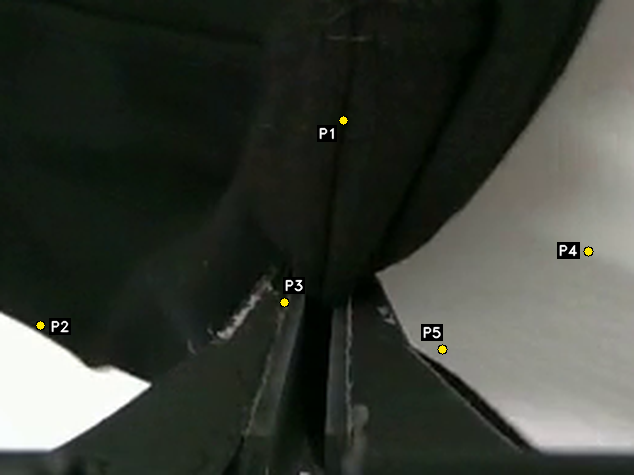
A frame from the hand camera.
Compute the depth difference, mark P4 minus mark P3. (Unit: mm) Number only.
69

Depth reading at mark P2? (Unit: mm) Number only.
295

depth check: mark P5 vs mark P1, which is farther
mark P5

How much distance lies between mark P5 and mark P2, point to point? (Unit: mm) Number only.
133

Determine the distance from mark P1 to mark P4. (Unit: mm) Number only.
74

